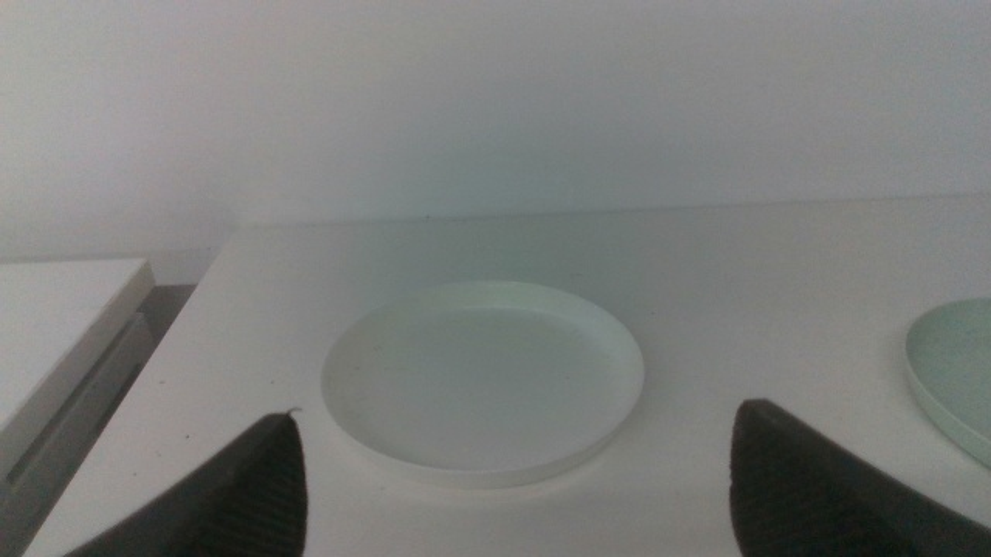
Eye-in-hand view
How far past the fingertips, in the pointing direction, is the white bowl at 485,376 (cm)?
roughly 27.9 cm
How far does the white bowl sit to either side of the jaws (cm)?
0.9 cm left
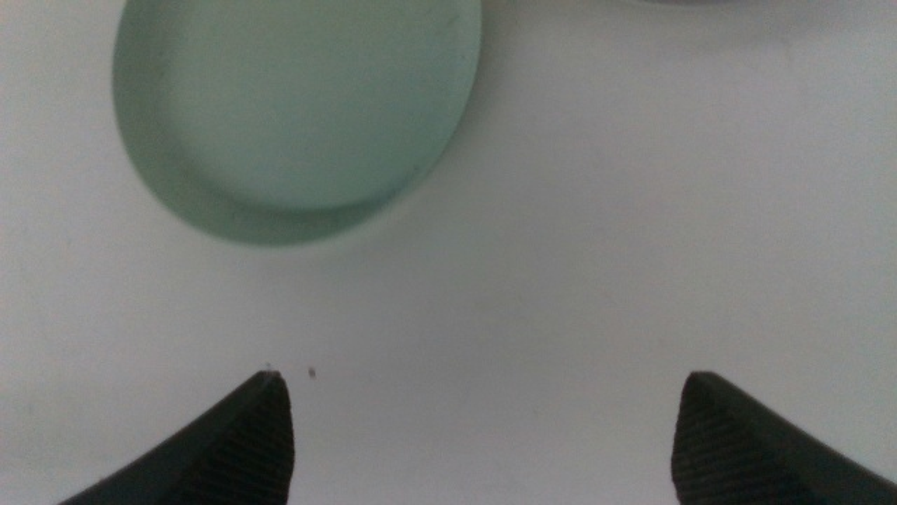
How far past the fingertips, in the pointing direction, is the mint green bowl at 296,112 (cm)?
roughly 22.0 cm
How far does the mint green bowl sit to either side of the jaws (cm)?
8.3 cm left
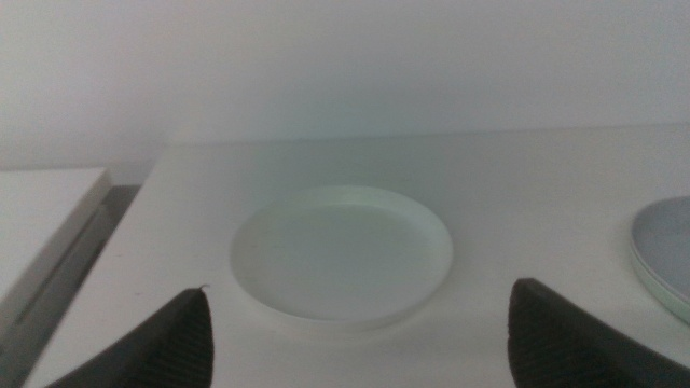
How far past the fingertips, in the pointing direction, is the white bowl at 343,255 (cm)?
roughly 28.0 cm
How far does the grey bowl at 666,245 sit to either side of the jaws (cm)?
27.5 cm right
